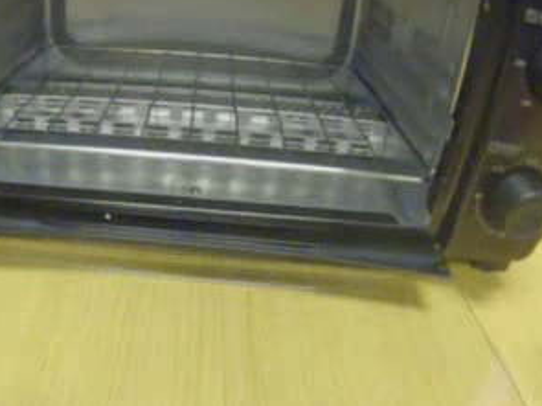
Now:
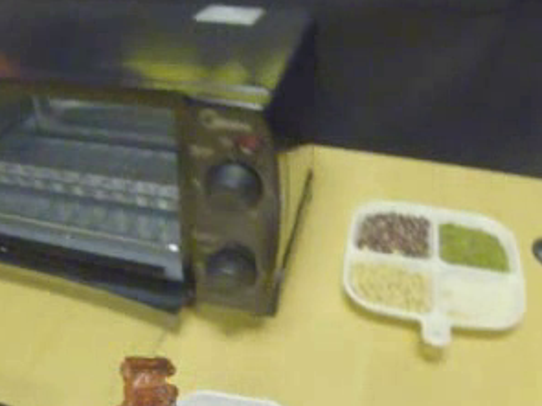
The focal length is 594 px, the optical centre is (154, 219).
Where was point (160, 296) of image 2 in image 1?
[407, 255]
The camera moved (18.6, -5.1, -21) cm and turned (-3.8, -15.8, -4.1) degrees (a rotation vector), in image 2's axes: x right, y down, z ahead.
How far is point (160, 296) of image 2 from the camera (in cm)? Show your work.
Match in image 1: (407, 255)
Lens distortion: too large to triangulate
Depth ~ 44.1 cm
